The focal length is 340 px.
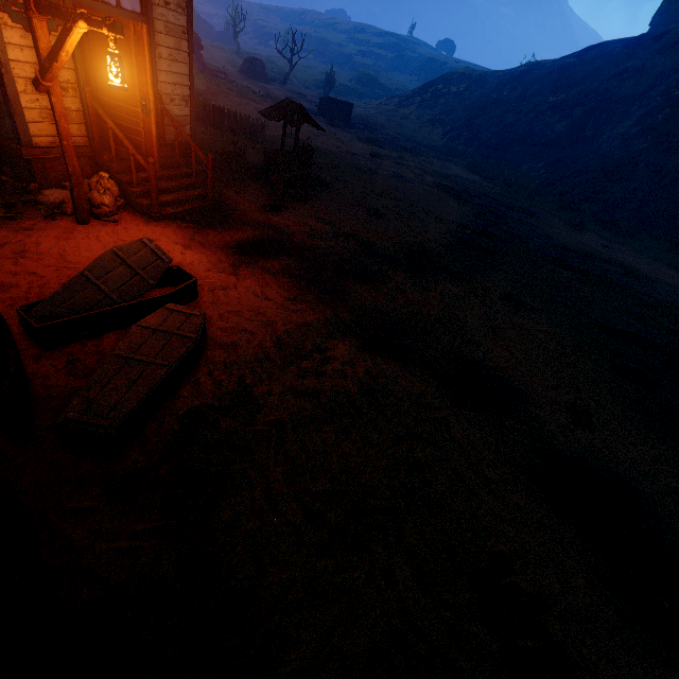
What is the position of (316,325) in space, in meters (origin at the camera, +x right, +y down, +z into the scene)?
(-0.37, -0.23, 5.44)

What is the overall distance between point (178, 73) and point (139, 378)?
325 inches

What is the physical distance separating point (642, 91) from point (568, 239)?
26178 millimetres

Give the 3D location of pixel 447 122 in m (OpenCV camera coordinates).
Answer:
(12.09, -24.36, 38.12)

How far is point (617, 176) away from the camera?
21.6 meters

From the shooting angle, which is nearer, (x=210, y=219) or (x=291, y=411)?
(x=291, y=411)

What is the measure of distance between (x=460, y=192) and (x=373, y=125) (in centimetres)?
2294

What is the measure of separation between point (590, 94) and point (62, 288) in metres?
44.0

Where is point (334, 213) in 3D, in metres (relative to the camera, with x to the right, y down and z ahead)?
(-0.14, -3.78, 10.20)

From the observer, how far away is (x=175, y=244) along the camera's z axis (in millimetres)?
6504

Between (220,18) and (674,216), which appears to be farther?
(220,18)

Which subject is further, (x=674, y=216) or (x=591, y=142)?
(x=591, y=142)

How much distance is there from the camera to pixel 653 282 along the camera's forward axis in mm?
12133

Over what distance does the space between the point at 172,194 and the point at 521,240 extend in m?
11.8

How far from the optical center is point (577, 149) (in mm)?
27953

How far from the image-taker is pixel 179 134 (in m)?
8.62

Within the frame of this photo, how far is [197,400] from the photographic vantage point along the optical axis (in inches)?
146

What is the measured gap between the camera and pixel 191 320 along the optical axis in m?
4.20

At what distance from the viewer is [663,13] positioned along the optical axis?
133 feet

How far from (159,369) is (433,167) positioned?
81.6 ft

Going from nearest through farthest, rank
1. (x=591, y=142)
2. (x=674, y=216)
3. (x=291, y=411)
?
(x=291, y=411)
(x=674, y=216)
(x=591, y=142)

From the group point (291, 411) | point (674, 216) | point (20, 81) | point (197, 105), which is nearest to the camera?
point (291, 411)

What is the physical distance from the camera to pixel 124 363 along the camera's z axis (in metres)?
3.45
